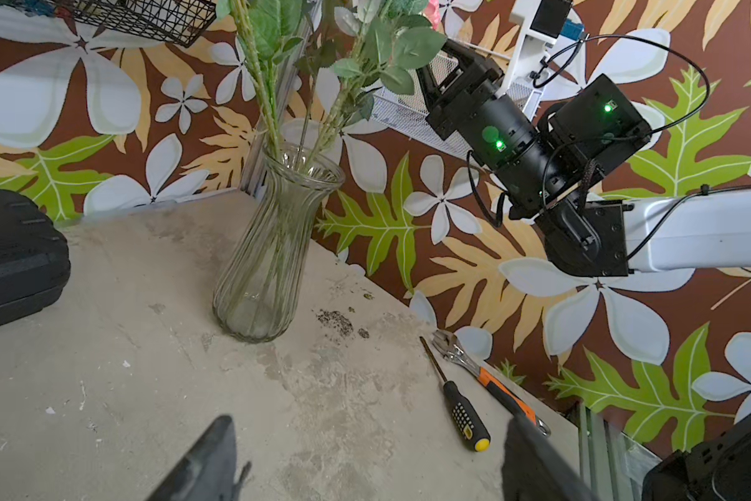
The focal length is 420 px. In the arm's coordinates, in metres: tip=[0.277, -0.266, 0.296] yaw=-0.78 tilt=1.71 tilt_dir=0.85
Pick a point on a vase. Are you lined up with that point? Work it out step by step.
Vase: pixel (268, 261)
Spot straight below the gripper: below the picture
Offset right in the picture ≈ -0.059 m
Offset up in the picture ≈ 0.374 m
Picture right, in the arm's axes = (cos(yaw), sin(yaw)) = (cos(-0.78), sin(-0.78)) = (0.711, -0.703)
Picture up, in the arm's axes = (-sin(yaw), cos(yaw)) = (0.703, 0.711)
Move = offset right × picture right + offset up × picture up = -0.059 × (0.711, -0.703) + 0.374 × (0.703, 0.711) = (0.221, 0.307) m
Target = tip + move = (0.277, -0.266) + (0.221, 0.307) = (0.498, 0.041) m
Distance to move = √(0.221² + 0.307²) = 0.378 m
Lined up (within 0.02 m)? 0.378 ≥ 0.02, so no
